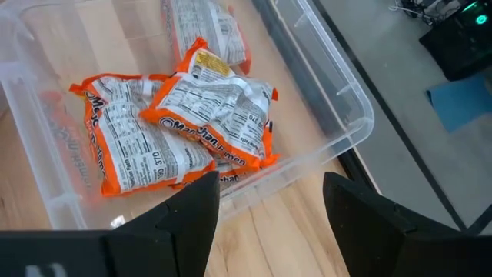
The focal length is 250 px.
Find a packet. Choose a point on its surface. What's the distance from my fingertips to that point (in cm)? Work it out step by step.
Where the fingertips would meet: pixel (271, 183), depth: about 10.9 cm
Packet: pixel (149, 160), depth: about 21.6 cm
Forward = object depth - fingertip depth = 21.6 - 10.9 = 10.7 cm
Right of the fingertips: about -9.4 cm
Down from the fingertips: about -0.1 cm
Distance = sqrt(forward^2 + right^2 + down^2) = sqrt(10.7^2 + (-9.4)^2 + (-0.1)^2) = 14.2 cm
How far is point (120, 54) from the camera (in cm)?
33.8
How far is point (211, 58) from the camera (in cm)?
26.8
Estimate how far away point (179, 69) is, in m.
0.26
